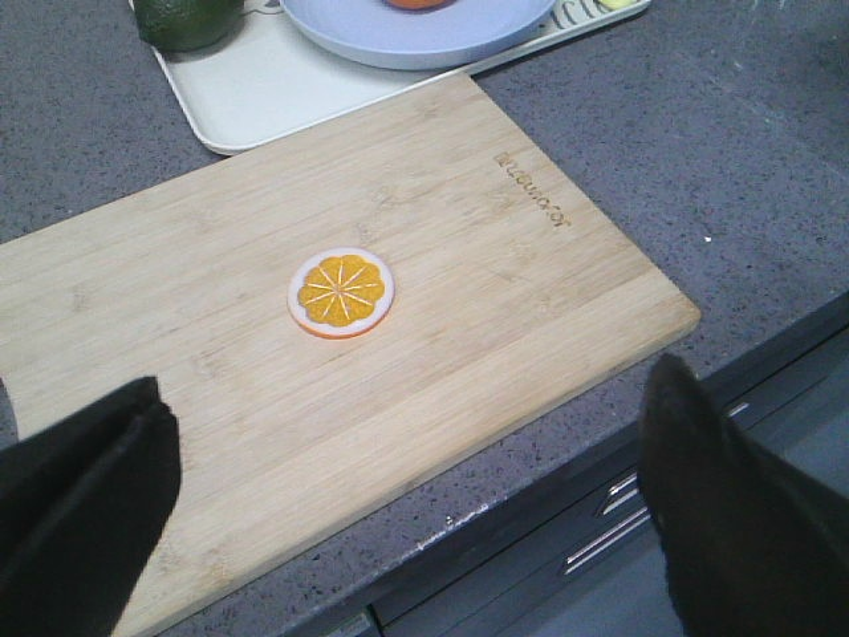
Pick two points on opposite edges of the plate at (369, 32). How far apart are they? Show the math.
Physical size ≈ 16.6 cm
Edges: (305, 35), (532, 35)
Size in the image = 532 − 305 = 227 px
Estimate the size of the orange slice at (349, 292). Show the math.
Physical size ≈ 5.6 cm
Edges: (288, 292), (393, 292)
Size in the image = 393 − 288 = 105 px
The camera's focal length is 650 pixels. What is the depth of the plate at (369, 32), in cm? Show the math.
Distance from the camera = focal length × physical size ÷ size in the image = 650 × 16.6 ÷ 227 = 47.5 cm
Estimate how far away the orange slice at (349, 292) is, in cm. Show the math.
Distance from the camera = focal length × physical size ÷ size in the image = 650 × 5.6 ÷ 105 = 34.7 cm
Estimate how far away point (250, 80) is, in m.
0.480
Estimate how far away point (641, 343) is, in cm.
33.1
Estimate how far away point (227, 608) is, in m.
0.271
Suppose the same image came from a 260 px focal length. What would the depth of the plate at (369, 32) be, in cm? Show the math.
Distance from the camera = focal length × physical size ÷ size in the image = 260 × 16.6 ÷ 227 = 19.0 cm
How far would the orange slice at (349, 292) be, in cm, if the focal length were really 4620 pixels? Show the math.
Distance from the camera = focal length × physical size ÷ size in the image = 4620 × 5.6 ÷ 105 = 246.4 cm
